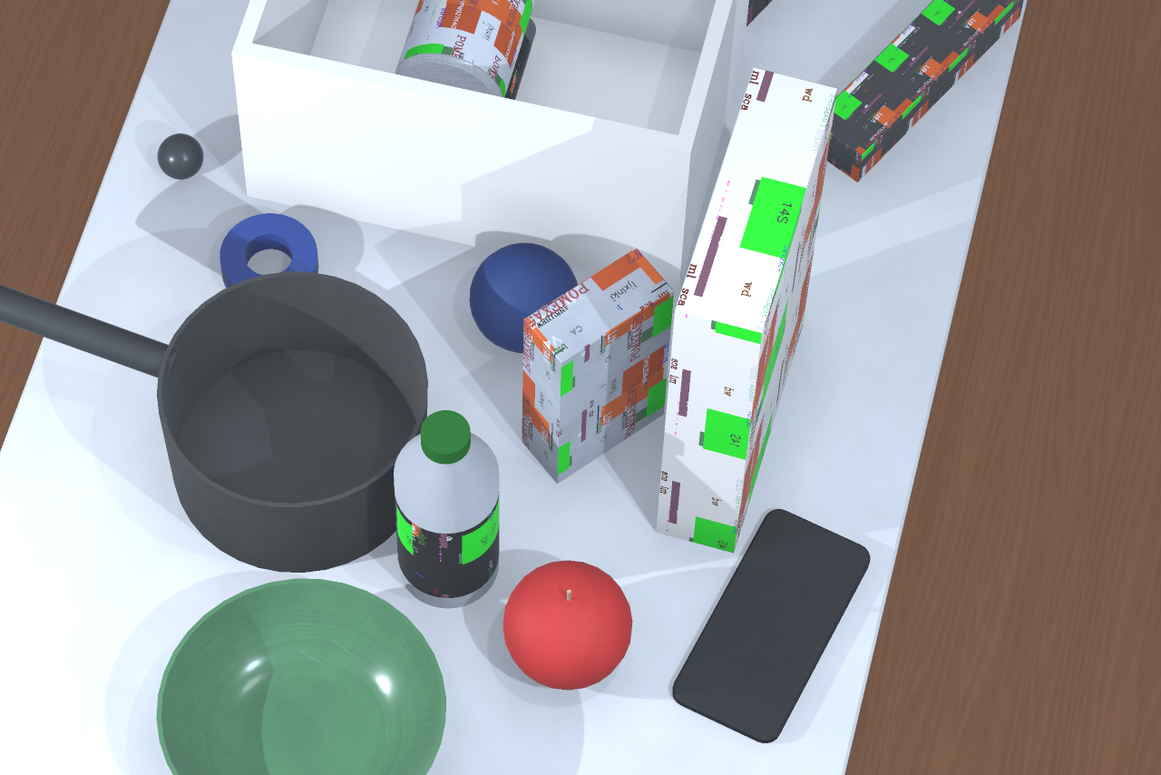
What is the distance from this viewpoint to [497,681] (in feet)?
7.577

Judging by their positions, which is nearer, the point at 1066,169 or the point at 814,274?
the point at 814,274

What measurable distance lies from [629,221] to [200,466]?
1.055ft

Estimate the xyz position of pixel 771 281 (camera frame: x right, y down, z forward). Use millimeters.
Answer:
(111, -61, 2128)

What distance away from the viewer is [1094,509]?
10.564 ft

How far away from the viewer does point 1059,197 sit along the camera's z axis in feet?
11.084

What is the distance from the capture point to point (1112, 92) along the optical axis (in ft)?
11.277

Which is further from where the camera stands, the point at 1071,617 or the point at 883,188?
the point at 1071,617

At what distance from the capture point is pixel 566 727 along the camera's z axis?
2.295 meters

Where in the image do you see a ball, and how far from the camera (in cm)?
(516, 290), 237.0 cm

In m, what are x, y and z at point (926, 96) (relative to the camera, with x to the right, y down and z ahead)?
(0.236, -0.198, 2.503)

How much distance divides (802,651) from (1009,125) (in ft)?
3.949

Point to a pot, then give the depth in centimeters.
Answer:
(273, 411), 239.6 centimeters

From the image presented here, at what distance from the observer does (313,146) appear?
2.407 metres

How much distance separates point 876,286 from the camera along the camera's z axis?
2.458 m

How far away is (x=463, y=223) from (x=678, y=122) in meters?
0.177

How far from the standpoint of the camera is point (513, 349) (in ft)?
7.861

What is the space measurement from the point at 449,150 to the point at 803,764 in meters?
0.456
